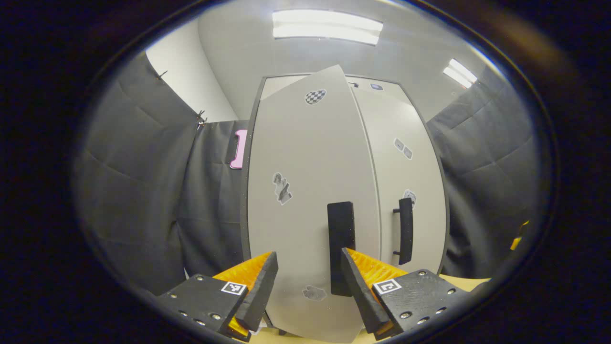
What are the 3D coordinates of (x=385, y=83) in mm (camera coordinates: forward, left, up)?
(468, -333, 432)

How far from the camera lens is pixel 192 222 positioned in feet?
2.21

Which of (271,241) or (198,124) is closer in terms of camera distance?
(271,241)

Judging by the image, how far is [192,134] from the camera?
2.996 feet

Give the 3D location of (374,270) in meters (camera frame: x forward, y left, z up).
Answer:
(0.087, -0.053, -0.085)

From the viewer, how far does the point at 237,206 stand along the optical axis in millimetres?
775

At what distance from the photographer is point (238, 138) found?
39.28 inches

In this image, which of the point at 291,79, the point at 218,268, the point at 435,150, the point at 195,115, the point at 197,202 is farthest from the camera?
the point at 195,115

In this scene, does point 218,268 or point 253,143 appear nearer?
point 253,143

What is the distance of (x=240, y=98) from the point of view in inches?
91.31

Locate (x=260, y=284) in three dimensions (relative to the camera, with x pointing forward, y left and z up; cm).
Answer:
(7.7, 3.1, -8.7)

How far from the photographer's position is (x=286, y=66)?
1.67 metres

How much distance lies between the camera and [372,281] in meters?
0.07

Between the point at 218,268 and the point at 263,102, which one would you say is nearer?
the point at 263,102

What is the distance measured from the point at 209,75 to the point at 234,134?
5.534ft

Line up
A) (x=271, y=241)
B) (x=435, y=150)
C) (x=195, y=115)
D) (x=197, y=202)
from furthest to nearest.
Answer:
(x=195, y=115), (x=197, y=202), (x=435, y=150), (x=271, y=241)

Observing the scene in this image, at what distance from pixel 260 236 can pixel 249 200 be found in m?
0.10

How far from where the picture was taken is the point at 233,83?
190.9 cm

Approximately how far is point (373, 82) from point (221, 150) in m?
1.00

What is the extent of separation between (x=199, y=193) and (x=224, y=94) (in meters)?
2.33

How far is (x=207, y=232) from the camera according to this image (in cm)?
67.4

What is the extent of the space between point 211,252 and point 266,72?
2513 millimetres

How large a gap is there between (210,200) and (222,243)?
0.29m
